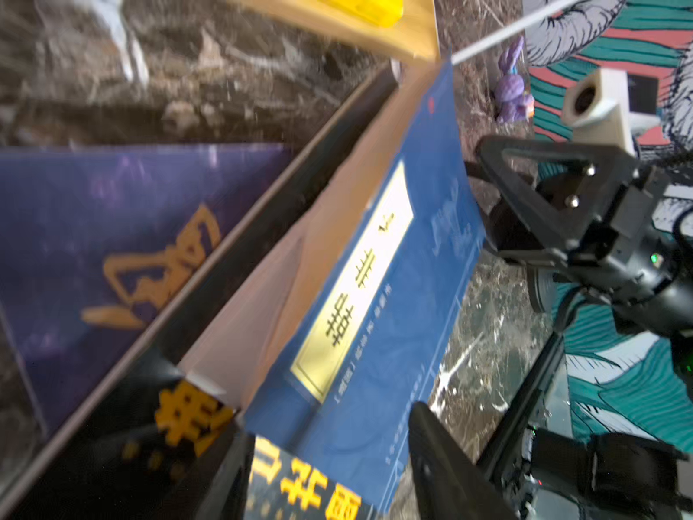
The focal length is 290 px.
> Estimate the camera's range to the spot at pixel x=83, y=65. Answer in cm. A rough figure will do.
10 cm.
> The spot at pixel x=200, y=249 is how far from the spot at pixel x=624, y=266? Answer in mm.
234 mm.
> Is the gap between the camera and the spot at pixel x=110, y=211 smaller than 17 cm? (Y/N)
Y.
